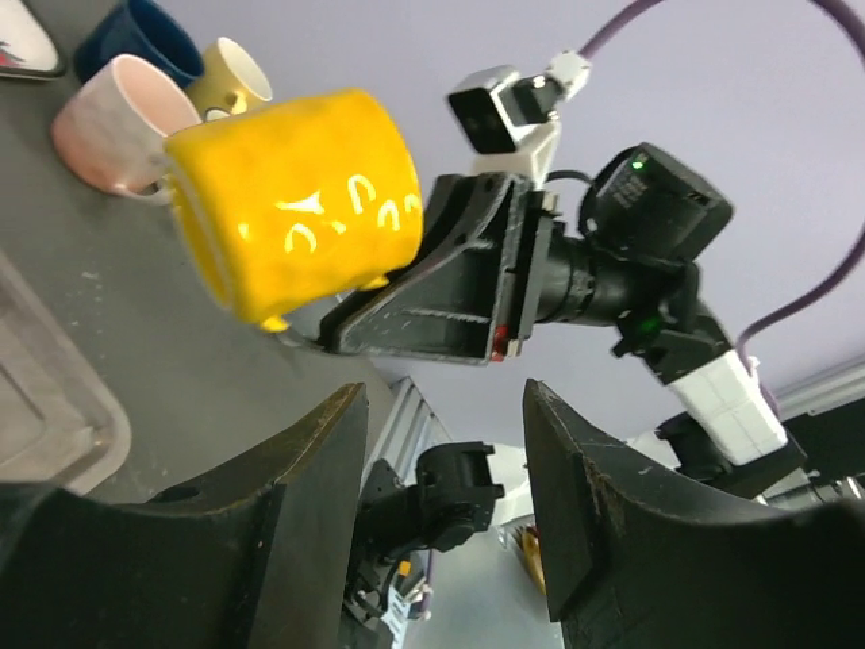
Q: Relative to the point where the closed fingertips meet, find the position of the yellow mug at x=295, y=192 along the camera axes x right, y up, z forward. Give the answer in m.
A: [-0.055, 0.069, 0.048]
